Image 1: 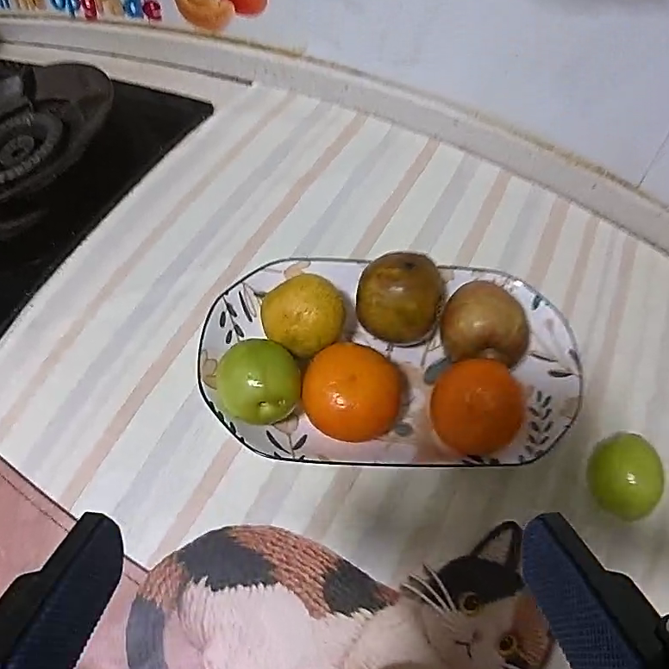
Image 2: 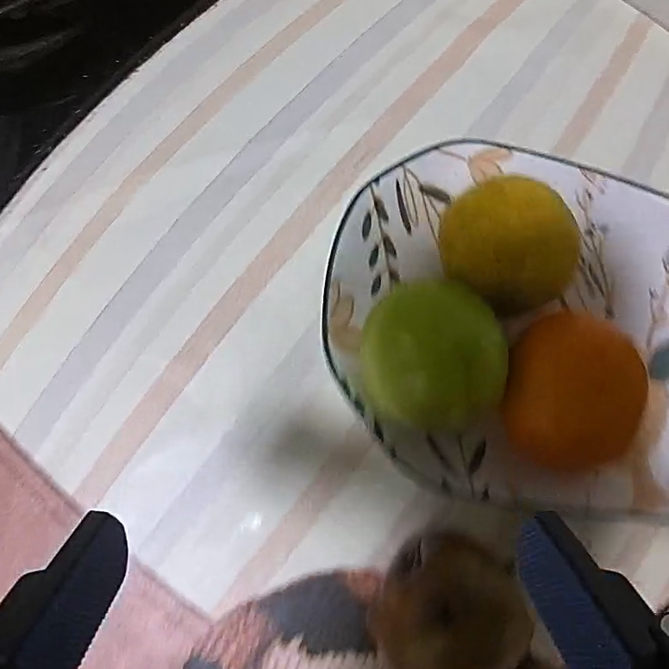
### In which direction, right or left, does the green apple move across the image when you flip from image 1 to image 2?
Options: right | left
right

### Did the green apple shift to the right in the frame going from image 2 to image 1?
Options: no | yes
no

